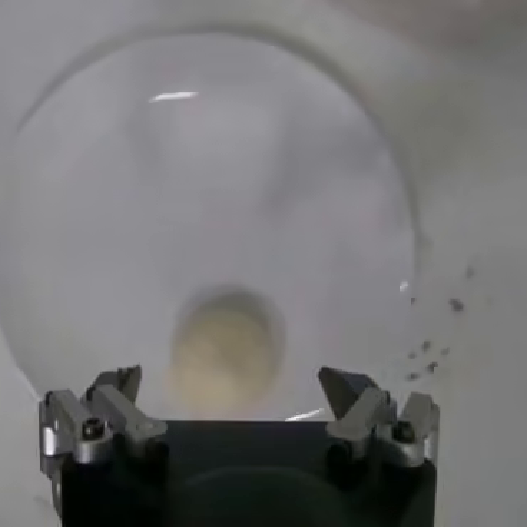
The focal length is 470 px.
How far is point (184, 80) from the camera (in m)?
0.34
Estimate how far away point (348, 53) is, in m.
0.37
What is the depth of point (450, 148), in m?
0.38
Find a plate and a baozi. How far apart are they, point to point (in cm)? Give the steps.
Plate: pixel (175, 186), depth ≈ 35.5 cm
Baozi: pixel (228, 344), depth ≈ 36.9 cm
Difference across the image ≈ 12.8 cm
Depth difference = 36.9 - 35.5 = 1.4 cm
Total distance = √(difference across the image² + depth difference²) = √(12.8² + 1.4²) = 12.9 cm
